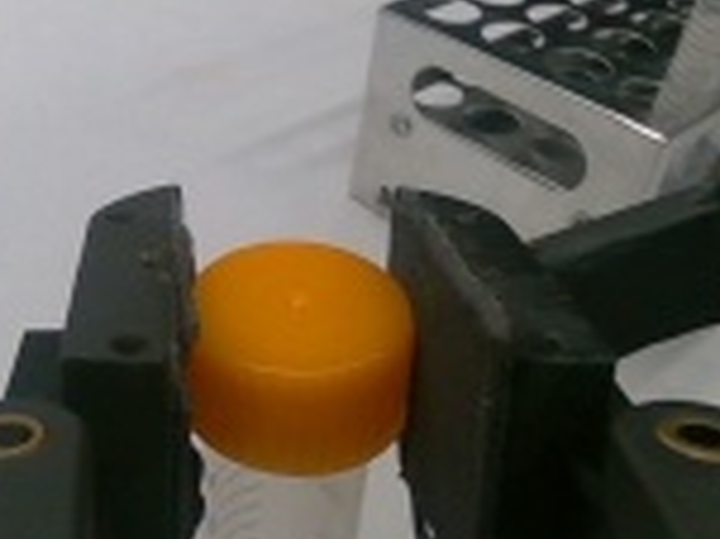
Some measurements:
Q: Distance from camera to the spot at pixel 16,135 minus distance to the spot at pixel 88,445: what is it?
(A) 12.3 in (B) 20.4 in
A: A
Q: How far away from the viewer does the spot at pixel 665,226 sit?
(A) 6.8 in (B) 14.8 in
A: A
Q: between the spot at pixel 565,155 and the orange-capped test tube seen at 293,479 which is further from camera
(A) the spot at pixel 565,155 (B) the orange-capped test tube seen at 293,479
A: A
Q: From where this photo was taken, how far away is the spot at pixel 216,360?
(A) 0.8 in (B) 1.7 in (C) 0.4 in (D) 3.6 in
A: D
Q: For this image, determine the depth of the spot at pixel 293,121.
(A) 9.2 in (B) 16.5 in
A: B
